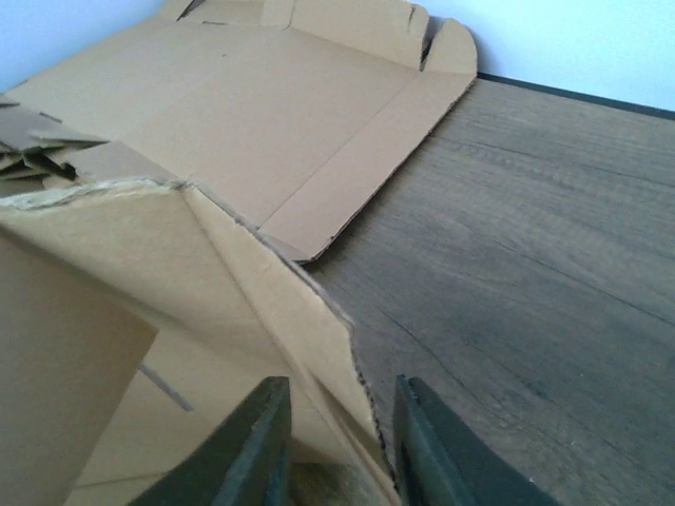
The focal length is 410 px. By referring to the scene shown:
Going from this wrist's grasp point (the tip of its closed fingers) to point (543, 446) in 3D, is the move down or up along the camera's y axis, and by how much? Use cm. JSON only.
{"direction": "down", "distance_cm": 5.9}

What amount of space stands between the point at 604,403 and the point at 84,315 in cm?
22.9

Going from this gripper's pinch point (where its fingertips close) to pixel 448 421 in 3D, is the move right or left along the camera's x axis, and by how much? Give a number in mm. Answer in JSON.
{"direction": "right", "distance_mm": 18}

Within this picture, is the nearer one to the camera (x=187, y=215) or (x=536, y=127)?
(x=187, y=215)

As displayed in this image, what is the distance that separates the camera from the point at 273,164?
357 mm

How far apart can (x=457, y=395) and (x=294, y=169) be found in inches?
8.77

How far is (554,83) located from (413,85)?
129 mm

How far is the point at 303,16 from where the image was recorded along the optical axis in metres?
0.47

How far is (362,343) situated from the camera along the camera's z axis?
255 mm

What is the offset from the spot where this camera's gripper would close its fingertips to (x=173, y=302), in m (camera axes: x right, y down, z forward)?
(-0.050, -0.020, 0.027)

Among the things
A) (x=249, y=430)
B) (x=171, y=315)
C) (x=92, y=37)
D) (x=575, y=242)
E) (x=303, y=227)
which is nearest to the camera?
(x=249, y=430)

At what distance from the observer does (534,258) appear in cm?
26.2

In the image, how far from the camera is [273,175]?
0.35 metres

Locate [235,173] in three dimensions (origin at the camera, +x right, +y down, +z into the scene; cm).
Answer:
(-8.6, -6.8, 35.4)

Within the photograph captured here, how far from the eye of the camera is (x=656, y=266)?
239 millimetres

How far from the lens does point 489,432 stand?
205 mm

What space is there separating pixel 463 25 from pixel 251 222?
28.6cm

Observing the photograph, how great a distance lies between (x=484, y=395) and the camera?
0.22 m

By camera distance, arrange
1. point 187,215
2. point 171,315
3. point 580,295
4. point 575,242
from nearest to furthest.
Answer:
point 187,215 → point 171,315 → point 580,295 → point 575,242

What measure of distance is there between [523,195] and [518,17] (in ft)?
0.60

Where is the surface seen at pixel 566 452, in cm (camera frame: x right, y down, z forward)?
(10.9, 9.4, 19.2)

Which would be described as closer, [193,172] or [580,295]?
[580,295]

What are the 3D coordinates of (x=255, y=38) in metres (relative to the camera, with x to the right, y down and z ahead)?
(-0.096, -0.259, 0.493)

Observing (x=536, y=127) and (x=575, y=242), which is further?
(x=536, y=127)

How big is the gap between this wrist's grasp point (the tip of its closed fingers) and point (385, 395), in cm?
14.5

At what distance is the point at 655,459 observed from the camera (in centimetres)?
18.3

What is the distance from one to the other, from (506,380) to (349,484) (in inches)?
3.89
